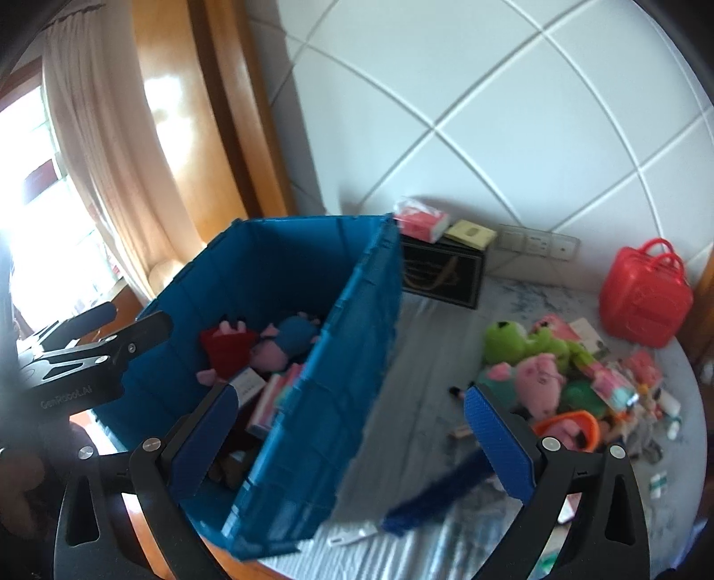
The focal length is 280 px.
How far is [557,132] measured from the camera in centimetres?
43.9

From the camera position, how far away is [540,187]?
21.72 inches

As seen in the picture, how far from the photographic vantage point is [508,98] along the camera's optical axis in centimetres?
44.2

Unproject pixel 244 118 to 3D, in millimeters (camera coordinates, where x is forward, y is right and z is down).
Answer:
(651, -332, -547)

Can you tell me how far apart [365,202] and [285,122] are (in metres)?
0.355

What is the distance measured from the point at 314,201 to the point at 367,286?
569 millimetres

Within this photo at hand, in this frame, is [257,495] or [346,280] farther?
[346,280]

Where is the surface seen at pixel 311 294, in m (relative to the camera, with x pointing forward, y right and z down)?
(0.682, -0.106, -0.010)

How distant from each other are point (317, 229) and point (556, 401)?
0.574 m

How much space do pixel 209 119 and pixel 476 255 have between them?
0.873 meters

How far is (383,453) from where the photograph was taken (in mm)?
442

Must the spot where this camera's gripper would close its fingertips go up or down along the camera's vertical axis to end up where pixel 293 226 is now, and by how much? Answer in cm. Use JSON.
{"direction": "up", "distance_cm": 19.5}

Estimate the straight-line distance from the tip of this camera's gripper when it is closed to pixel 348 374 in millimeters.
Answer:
219

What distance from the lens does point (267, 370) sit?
0.552m

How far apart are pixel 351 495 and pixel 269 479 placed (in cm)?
26.8

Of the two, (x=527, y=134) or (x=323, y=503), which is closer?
(x=323, y=503)

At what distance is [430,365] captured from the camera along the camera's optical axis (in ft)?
1.901

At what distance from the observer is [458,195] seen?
661 mm

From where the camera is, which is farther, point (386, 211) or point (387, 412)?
point (386, 211)

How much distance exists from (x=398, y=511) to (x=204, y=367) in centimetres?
48.3

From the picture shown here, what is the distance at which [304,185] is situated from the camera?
2.691 ft

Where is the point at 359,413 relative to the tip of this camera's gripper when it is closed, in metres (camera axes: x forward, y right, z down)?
(0.251, 0.007, 0.134)

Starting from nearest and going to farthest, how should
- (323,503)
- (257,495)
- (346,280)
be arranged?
(257,495) < (323,503) < (346,280)

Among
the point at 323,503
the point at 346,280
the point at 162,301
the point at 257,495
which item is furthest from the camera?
the point at 346,280

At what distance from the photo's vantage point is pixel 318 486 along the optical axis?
11.18 inches

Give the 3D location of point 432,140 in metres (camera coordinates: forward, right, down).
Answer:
(0.590, 0.199, -0.399)

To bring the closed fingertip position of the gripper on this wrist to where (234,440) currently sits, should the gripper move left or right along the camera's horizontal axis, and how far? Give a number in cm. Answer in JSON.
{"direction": "left", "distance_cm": 22.9}
